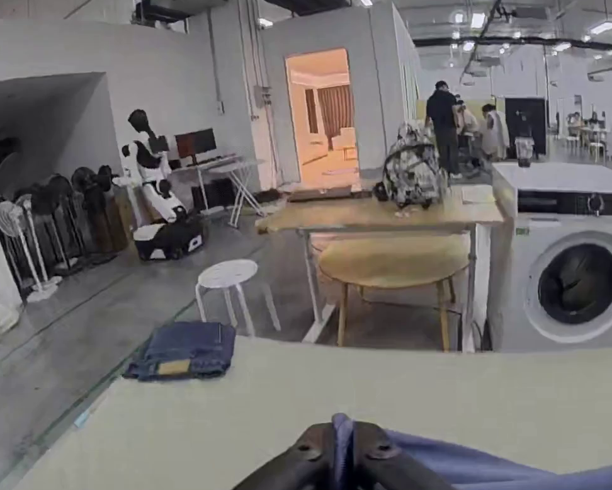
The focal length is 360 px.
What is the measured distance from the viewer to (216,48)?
547.3cm

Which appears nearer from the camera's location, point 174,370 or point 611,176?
point 174,370

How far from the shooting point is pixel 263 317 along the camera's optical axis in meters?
2.14

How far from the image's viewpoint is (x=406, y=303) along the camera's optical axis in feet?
6.94

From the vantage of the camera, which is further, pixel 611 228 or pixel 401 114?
pixel 401 114

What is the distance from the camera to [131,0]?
4524 millimetres

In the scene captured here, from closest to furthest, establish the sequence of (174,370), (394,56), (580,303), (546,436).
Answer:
(546,436) < (174,370) < (580,303) < (394,56)

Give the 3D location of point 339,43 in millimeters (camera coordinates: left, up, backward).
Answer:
(-503, 3458, -5525)

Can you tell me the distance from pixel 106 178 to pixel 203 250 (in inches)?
58.01

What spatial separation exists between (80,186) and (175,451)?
177.68 inches

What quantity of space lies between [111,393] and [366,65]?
6.03 meters

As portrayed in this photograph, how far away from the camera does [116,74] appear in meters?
4.16

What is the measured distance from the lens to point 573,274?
3.582ft

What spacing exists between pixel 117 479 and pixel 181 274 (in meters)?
2.84

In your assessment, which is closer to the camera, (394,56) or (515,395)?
(515,395)

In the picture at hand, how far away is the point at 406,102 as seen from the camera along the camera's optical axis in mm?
5785

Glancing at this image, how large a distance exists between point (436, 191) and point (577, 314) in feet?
2.49

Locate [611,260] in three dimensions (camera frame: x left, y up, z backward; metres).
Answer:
(-1.112, -0.038, -0.997)

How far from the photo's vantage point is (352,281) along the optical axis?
5.012 ft

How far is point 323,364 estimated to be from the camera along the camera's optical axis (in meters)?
0.81

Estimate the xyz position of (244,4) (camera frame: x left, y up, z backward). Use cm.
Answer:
(112.4, 414.6, -528.0)

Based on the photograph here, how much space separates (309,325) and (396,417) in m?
1.39

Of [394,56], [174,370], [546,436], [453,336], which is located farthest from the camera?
[394,56]
